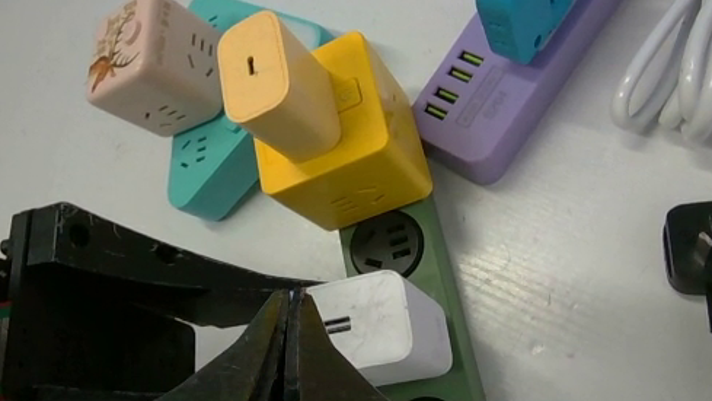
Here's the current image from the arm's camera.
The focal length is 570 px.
When the beige cube at (147,57) is spotted after the yellow cube adapter at (366,137) during a straight side-to-side glance across the photo, toward which side, right or left, is the glance moving?
Answer: Left.
Would pushing the beige cube at (147,57) to the right, as seen from the camera, move it toward the white plug at (385,324)?
Answer: Yes.
After a horizontal flip of the picture, would the teal adapter at (210,174) sit further to the right or left than the white plug at (385,324)?
Answer: Right.
If the purple strip at (519,86) were mistakenly moved to exactly where the orange charger at (280,86) is, would it shift to the right or left?
Answer: Left.
If the yellow cube adapter at (366,137) were moved to the other side of the teal adapter at (210,174), which way would it travel in the picture, left or right?
Answer: Left.
